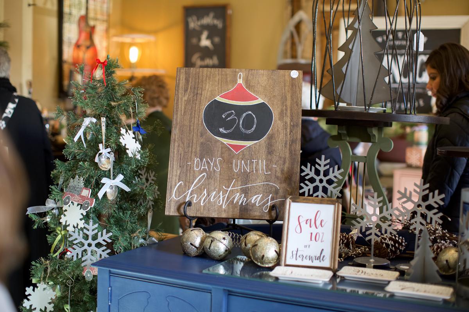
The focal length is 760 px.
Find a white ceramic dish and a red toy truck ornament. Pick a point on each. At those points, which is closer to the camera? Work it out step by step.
White ceramic dish: pixel (419, 290), depth ≈ 164.0 cm
Red toy truck ornament: pixel (79, 199), depth ≈ 202.9 cm
Depths: 164.0 < 202.9
Closer to the camera: white ceramic dish
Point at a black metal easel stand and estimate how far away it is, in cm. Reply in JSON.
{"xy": [234, 223], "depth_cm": 206.3}
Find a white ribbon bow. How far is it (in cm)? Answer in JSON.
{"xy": [43, 208], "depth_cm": 208.5}
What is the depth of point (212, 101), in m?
1.978
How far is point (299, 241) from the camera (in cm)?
177.1
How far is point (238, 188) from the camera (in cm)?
194.3
